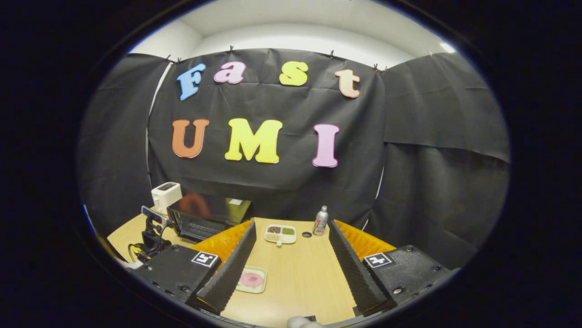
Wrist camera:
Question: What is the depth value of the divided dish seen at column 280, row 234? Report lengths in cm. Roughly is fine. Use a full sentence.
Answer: The divided dish seen at column 280, row 234 is at a depth of 64 cm.

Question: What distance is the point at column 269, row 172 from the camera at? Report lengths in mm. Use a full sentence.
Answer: Looking through the camera, the point at column 269, row 172 is about 853 mm away.

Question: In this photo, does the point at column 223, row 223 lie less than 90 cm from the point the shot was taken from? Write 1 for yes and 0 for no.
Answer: 1

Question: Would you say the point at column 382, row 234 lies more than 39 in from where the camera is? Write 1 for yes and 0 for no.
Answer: 0

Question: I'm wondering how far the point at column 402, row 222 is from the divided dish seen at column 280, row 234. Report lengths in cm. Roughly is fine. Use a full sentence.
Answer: The vector from the divided dish seen at column 280, row 234 to the point at column 402, row 222 has a length of 65 cm.

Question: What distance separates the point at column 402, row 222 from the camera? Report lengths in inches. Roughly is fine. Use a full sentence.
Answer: From the lens, the point at column 402, row 222 is about 22 in away.

